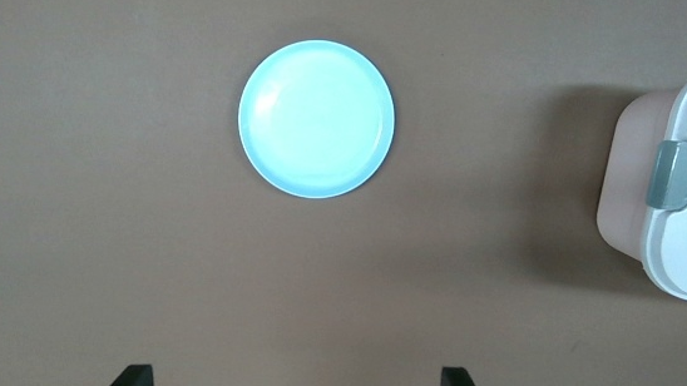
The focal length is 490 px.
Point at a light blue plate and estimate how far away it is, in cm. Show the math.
Location: (316, 104)
Edge pixels: (316, 40), (316, 197)
Size in the image = 197 - 40 = 157 px
Physical size ~ 18.6 cm
Depth = focal length * physical size / size in the image = 490 * 18.6 / 157 = 58.1 cm
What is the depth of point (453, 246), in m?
0.628
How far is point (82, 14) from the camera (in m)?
0.578
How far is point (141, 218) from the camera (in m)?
0.620
